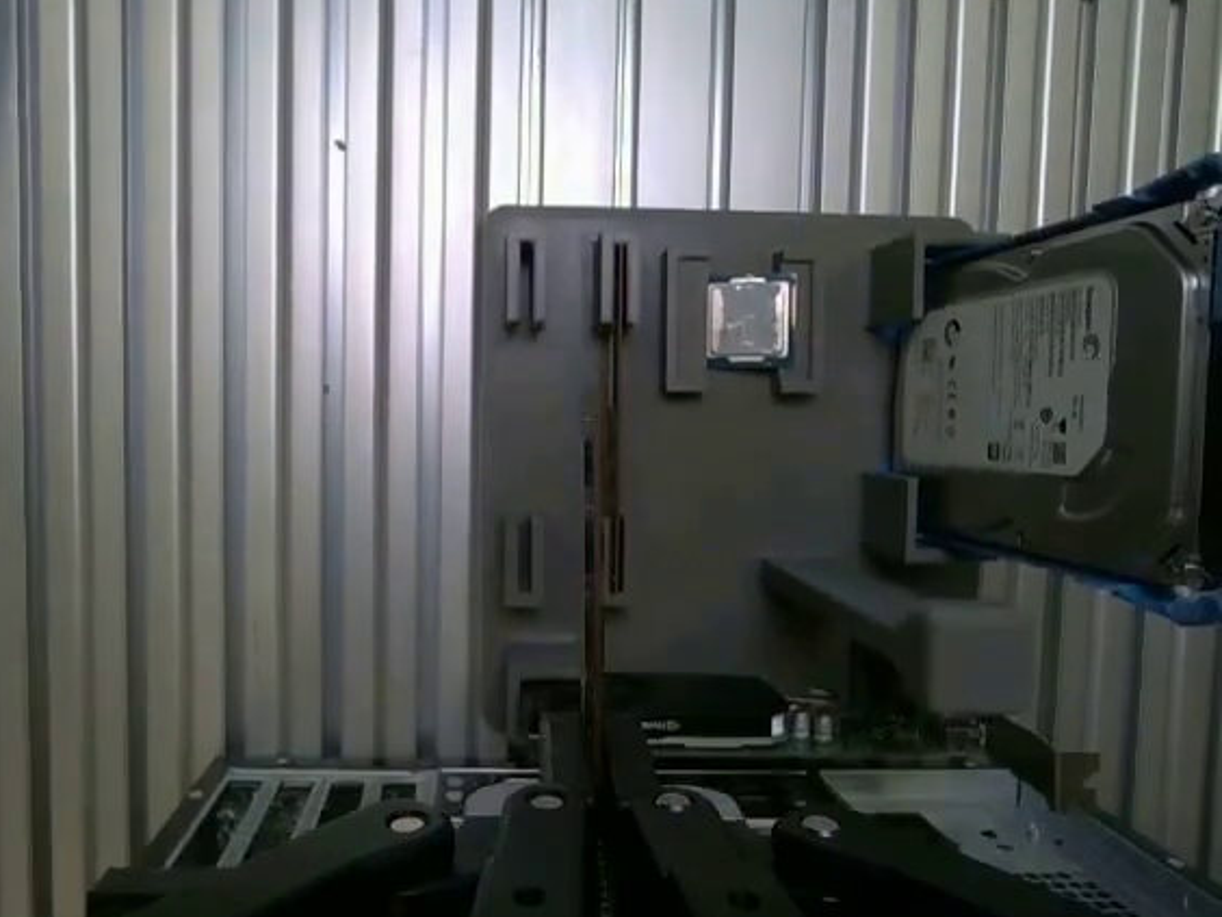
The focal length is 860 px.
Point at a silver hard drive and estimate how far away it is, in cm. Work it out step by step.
Pixel: (1038, 389)
Edges: (1053, 241), (1053, 558)
Size in the image = 558 - 241 = 317 px
Actual size: about 9.6 cm
Distance from the camera = focal length * actual size / size in the image = 860 * 9.6 / 317 = 26.0 cm
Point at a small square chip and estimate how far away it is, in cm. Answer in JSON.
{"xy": [750, 317], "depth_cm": 34.1}
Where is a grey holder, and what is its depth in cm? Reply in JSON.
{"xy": [700, 508], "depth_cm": 35.3}
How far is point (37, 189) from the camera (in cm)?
33.6
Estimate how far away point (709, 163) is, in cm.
35.2
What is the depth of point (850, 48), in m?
0.353
